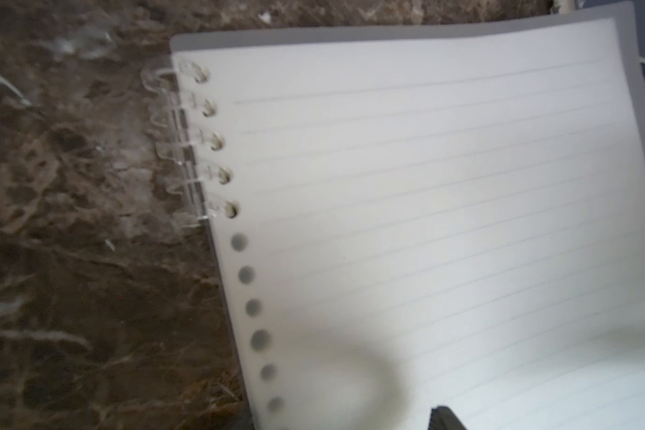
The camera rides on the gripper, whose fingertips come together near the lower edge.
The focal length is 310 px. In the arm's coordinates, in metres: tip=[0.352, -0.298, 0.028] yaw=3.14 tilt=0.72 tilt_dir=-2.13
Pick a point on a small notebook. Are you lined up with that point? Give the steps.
Small notebook: at (424, 183)
Going straight down, the gripper lands at: (328, 410)
Gap right in the picture ~ 0.033 m
Gap up in the picture ~ 0.074 m
Picture right, in the arm's axes = (cos(yaw), sin(yaw)) = (cos(3.14), sin(3.14)) = (-1.000, 0.002)
Picture up, in the arm's axes = (-sin(yaw), cos(yaw)) = (-0.002, -1.000)
Move = gap right * picture right + gap up * picture up = 0.033 * (-1.000, 0.002) + 0.074 * (-0.002, -1.000) = (-0.033, -0.074) m
Target = tip + move = (0.352, -0.298) + (-0.033, -0.074) = (0.319, -0.372) m
Length of the move = sqrt((-0.033)**2 + (-0.074)**2) = 0.081 m
Lined up (within 0.02 m)? 0.081 >= 0.02, so no
